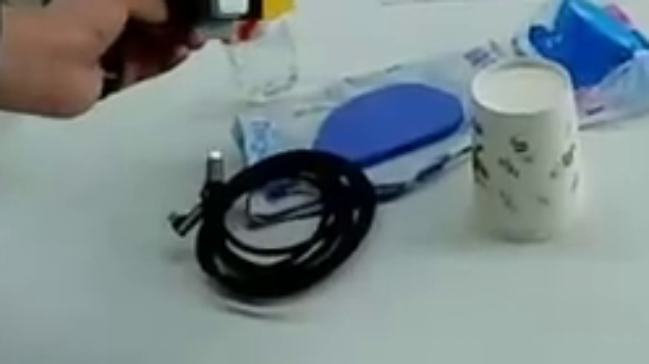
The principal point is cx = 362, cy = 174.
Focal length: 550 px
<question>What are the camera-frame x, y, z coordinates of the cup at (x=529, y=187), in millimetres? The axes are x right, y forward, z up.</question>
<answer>(83, 276, -15)</answer>
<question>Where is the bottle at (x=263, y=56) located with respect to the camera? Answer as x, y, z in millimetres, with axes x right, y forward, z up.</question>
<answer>(-89, 455, 86)</answer>
